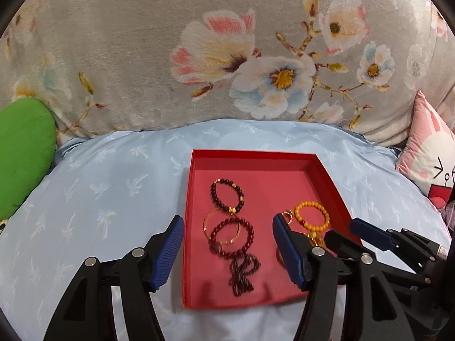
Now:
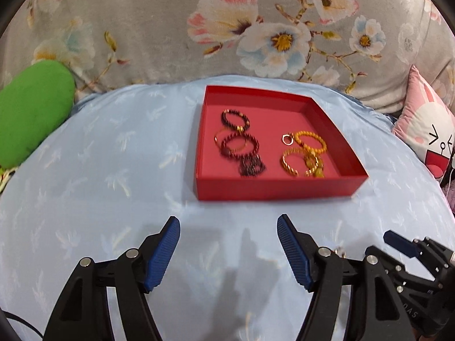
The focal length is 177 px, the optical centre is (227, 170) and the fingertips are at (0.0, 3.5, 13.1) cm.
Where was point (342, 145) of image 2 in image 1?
[345, 218]
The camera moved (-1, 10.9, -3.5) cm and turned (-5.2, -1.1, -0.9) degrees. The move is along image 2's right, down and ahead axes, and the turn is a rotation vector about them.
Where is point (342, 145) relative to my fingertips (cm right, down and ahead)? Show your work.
In image 1: (345, 218)
Lens distortion: too large to triangulate
Depth ≈ 25.8 cm
Right of the camera ≈ 19.9 cm
Down from the camera ≈ -4.4 cm
Offset = (right, down, depth) − fingertips = (19.9, -4.4, 25.8) − (0.0, 3.5, 13.1) = (19.9, -7.9, 12.7) cm
Is that point where the fingertips would close? no
